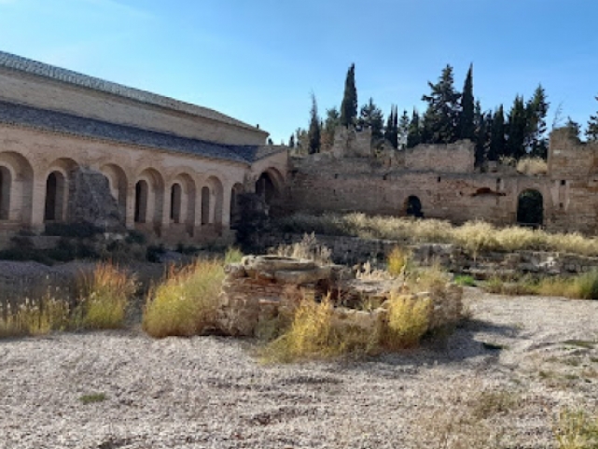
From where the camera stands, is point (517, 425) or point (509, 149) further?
point (509, 149)

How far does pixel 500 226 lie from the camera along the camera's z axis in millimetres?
23865

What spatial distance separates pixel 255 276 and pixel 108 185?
11676 mm

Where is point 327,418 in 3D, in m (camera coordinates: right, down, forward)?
(0.24, 1.63, 4.93)

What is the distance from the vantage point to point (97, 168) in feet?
64.1

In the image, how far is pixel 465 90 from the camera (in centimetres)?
3849

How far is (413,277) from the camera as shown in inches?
431

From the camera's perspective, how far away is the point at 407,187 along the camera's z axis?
26.4m

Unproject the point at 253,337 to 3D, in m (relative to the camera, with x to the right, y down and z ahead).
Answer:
(-0.64, 1.59, 8.32)

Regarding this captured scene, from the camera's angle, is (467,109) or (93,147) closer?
(93,147)

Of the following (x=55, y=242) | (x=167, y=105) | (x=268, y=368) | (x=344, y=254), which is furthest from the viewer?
(x=167, y=105)

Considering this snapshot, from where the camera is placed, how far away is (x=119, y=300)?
945 centimetres

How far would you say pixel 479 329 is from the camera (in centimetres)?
949

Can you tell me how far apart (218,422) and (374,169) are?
951 inches

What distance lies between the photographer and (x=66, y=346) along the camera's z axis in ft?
24.6

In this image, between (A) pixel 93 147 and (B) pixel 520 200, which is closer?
(A) pixel 93 147

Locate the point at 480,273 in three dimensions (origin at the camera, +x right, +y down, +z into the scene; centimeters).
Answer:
(514, 140, 1650)

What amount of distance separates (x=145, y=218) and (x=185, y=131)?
6.57 meters

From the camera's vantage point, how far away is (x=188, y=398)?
546 centimetres

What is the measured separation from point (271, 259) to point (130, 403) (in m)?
4.14

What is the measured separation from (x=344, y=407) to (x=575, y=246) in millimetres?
13636

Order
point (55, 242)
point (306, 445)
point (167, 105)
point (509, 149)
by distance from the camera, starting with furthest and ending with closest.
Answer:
1. point (509, 149)
2. point (167, 105)
3. point (55, 242)
4. point (306, 445)

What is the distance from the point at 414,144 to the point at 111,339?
35.1m
